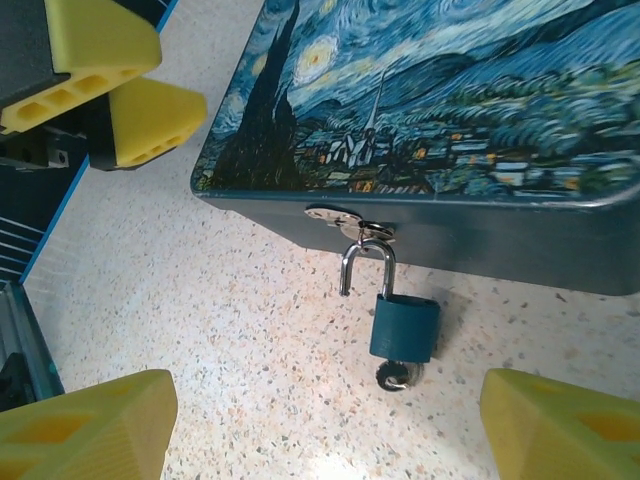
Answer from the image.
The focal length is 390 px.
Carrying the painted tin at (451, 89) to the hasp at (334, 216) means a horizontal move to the left in the frame.
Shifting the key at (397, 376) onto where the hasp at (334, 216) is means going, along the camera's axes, 2.6 cm left, 6.2 cm up and 2.6 cm back.
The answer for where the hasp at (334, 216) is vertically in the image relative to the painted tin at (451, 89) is down.
